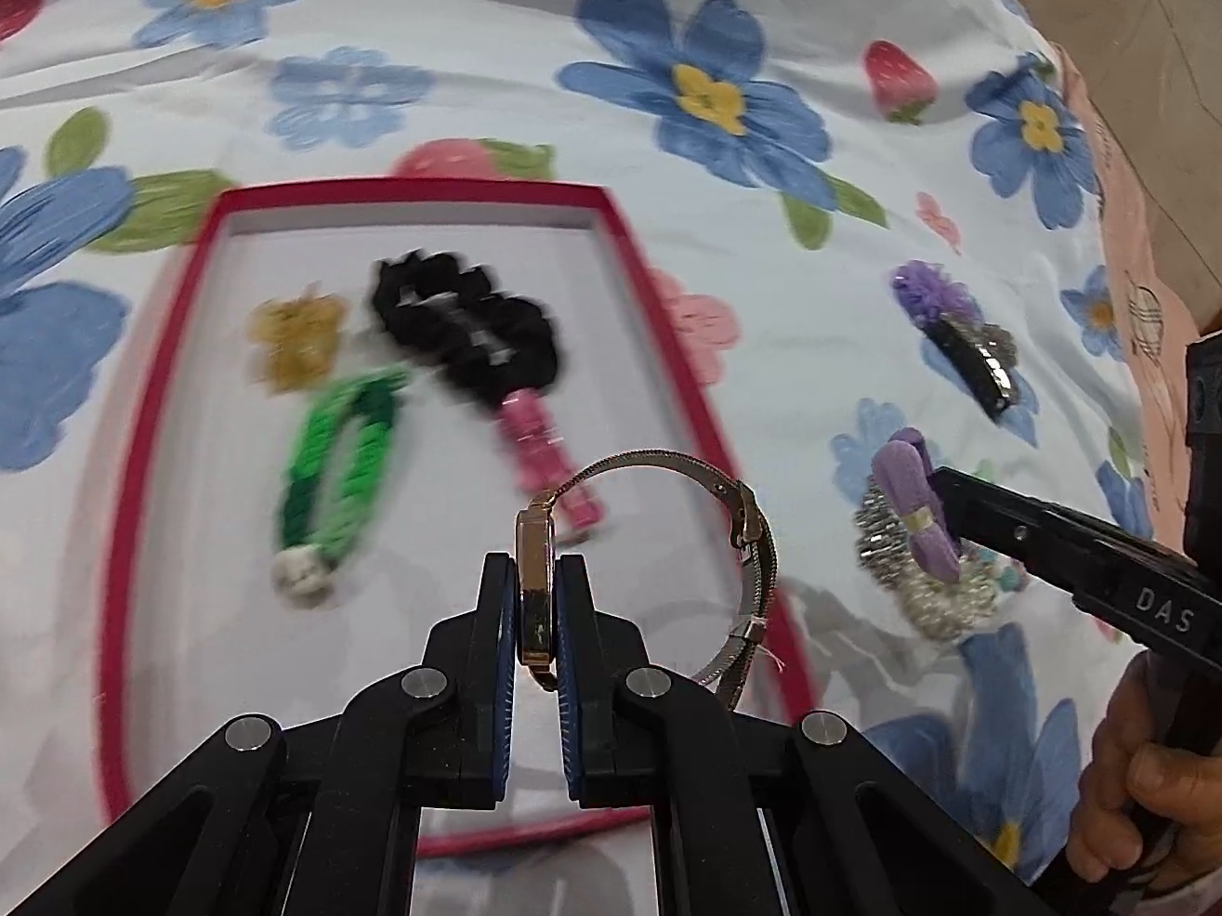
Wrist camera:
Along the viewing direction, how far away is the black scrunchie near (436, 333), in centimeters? 23.0 centimeters
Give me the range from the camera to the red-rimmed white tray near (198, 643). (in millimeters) 156 millimeters
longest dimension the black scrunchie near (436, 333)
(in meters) 0.089 meters
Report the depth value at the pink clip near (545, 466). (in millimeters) 210 millimeters
